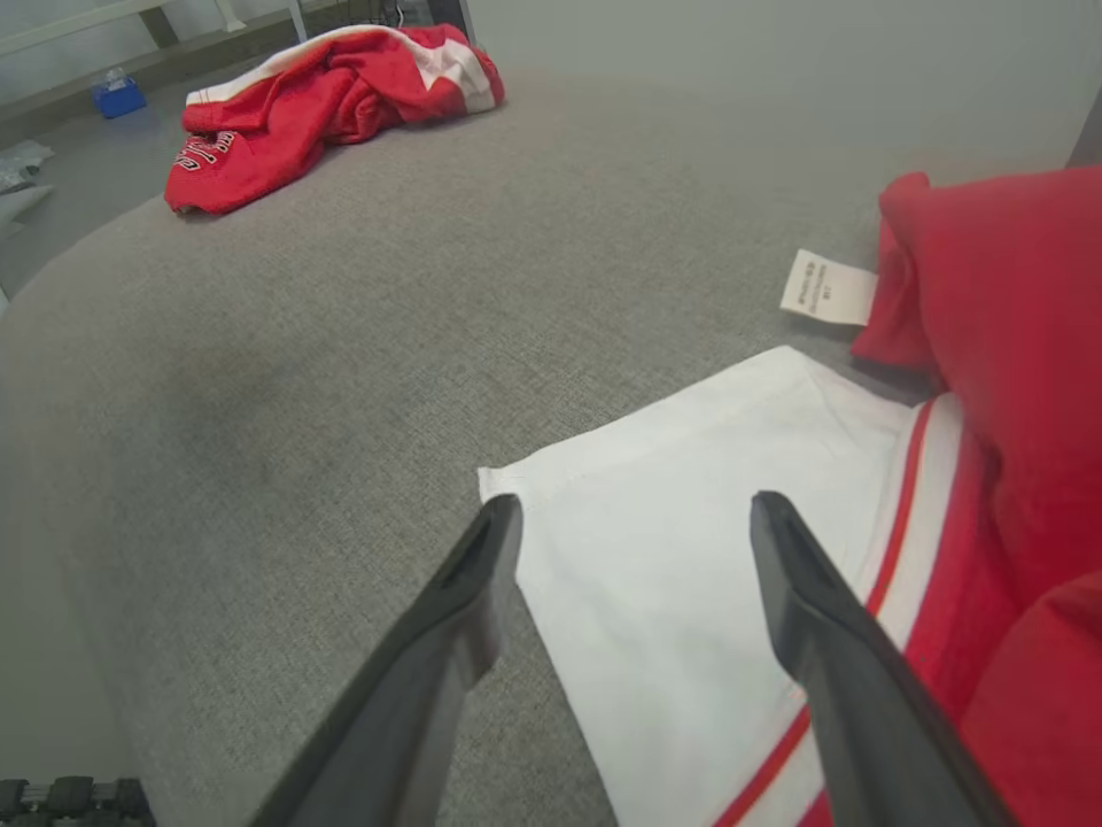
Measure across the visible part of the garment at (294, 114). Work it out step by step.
Actual size ≈ 20.7 cm
Edges: (174, 162), (469, 46)
Size in the image = √((469 - 174)² + (162 - 46)²) = 317 px
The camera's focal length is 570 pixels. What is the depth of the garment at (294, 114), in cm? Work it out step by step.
Depth = focal length · actual size / size in the image = 570 · 20.7 / 317 = 37.2 cm
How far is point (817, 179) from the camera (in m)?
0.286
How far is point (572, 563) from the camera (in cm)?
16.0
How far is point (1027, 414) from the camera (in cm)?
12.4
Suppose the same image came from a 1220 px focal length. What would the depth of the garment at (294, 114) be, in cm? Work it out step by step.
Depth = focal length · actual size / size in the image = 1220 · 20.7 / 317 = 79.7 cm
